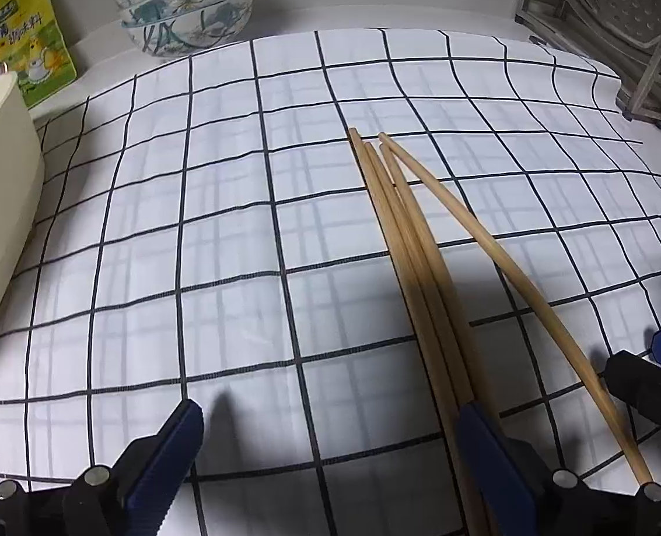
Which one's nearer, the surface at (434,91) or the surface at (60,200)? -> The surface at (60,200).
Which one's nearer, the surface at (392,90) or the surface at (248,439)? -> The surface at (248,439).
Which one's nearer, the surface at (214,128) or the surface at (158,320)? -> The surface at (158,320).
For this image, determine the depth of the surface at (588,114). -> Approx. 222 millimeters.
So how far is the surface at (588,114) from the surface at (214,128)? -> Approx. 290 millimeters.
